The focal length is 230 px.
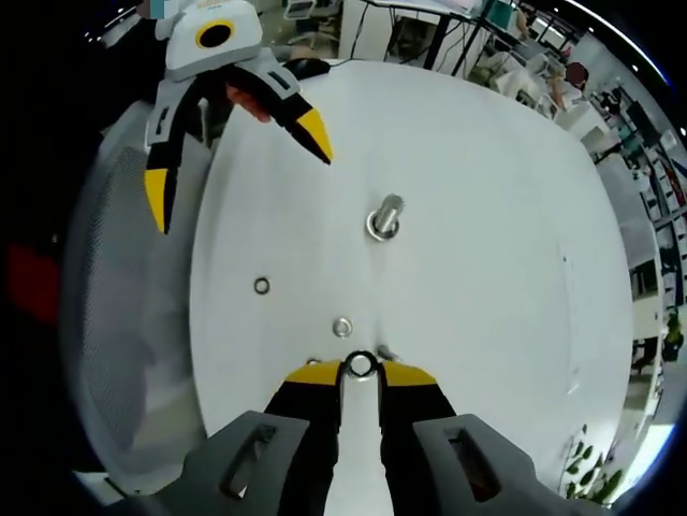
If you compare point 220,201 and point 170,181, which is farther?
point 220,201

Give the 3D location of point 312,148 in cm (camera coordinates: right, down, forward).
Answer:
(-3.2, -9.5, 17.0)

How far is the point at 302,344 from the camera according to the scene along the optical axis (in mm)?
221

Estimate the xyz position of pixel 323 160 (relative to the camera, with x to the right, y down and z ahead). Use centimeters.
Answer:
(-2.4, -8.6, 17.7)

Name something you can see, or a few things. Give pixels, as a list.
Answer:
- small washer (362, 367)

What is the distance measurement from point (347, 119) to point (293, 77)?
0.573ft

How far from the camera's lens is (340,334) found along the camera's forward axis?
0.742 feet

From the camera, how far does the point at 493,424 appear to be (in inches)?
8.20

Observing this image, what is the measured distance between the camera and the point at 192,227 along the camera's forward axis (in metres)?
0.249

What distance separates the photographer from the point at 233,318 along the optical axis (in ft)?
0.723

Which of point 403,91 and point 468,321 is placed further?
point 403,91

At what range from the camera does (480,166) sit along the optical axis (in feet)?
1.002

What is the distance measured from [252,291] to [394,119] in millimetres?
326

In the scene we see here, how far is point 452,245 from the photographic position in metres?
0.263

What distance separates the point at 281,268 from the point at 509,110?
2.115 ft

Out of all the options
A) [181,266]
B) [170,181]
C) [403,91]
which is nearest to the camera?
[170,181]

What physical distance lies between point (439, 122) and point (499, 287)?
290 mm

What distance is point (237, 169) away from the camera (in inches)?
10.51
